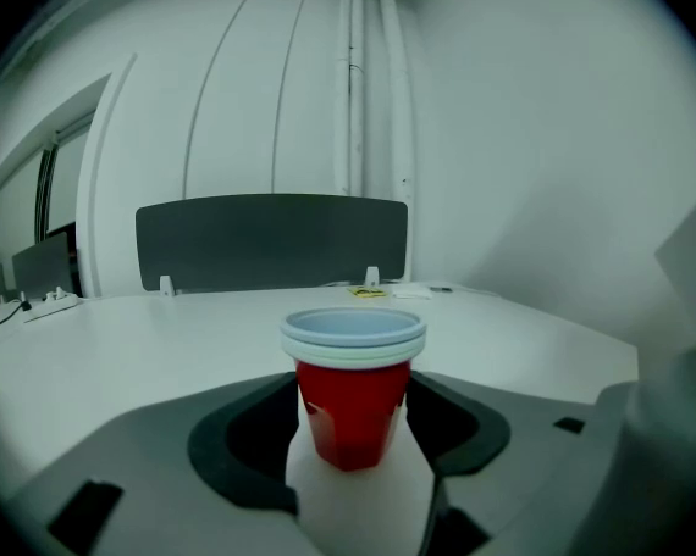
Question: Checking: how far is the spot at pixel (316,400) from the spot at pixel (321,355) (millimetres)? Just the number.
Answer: 28

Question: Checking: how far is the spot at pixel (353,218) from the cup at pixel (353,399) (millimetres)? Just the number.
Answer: 478

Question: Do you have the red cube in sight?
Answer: no

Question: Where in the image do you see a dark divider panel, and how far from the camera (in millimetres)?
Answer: (270,243), 457 millimeters

